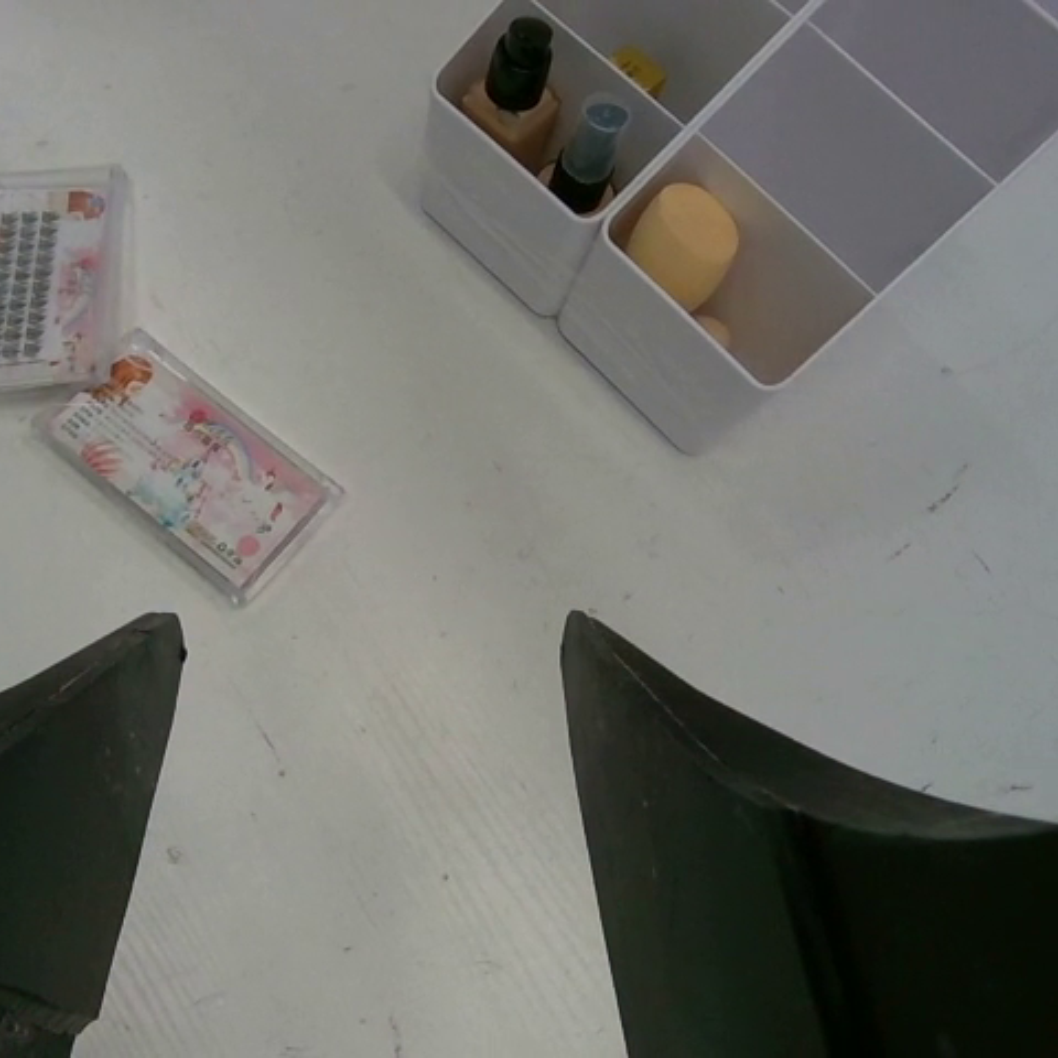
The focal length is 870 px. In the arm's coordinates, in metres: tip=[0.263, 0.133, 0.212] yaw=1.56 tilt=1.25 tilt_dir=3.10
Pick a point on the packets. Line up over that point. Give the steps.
Packets: at (190, 463)
Where the gripper would land: (332, 764)
Gap right in the picture ≈ -0.063 m
Gap up in the picture ≈ 0.114 m
Picture right, in the arm's axes = (cos(yaw), sin(yaw)) = (cos(1.56), sin(1.56)) = (0.011, 1.000)
Picture up, in the arm's axes = (-sin(yaw), cos(yaw)) = (-1.000, 0.011)
Move = gap right × picture right + gap up × picture up = -0.063 × (0.011, 1.000) + 0.114 × (-1.000, 0.011) = (-0.115, -0.062) m
Target = tip + move = (0.263, 0.133) + (-0.115, -0.062) = (0.148, 0.071) m
Distance to move = √((-0.115)² + (-0.062)²) = 0.131 m
Lined up before the move (within 0.02 m)? 0.131 ≥ 0.02, so no
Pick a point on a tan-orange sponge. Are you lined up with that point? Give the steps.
Tan-orange sponge: at (686, 232)
Where the gripper would land: (332, 764)
Gap right in the picture ≈ 0.122 m
Gap up in the picture ≈ 0.188 m
Picture right, in the arm's axes = (cos(yaw), sin(yaw)) = (cos(1.56), sin(1.56)) = (0.011, 1.000)
Picture up, in the arm's axes = (-sin(yaw), cos(yaw)) = (-1.000, 0.011)
Move = gap right × picture right + gap up × picture up = 0.122 × (0.011, 1.000) + 0.188 × (-1.000, 0.011) = (-0.187, 0.124) m
Target = tip + move = (0.263, 0.133) + (-0.187, 0.124) = (0.076, 0.257) m
Distance to move = √((-0.187)² + 0.124²) = 0.224 m
Lined up (within 0.02 m)? 0.224 ≥ 0.02, so no
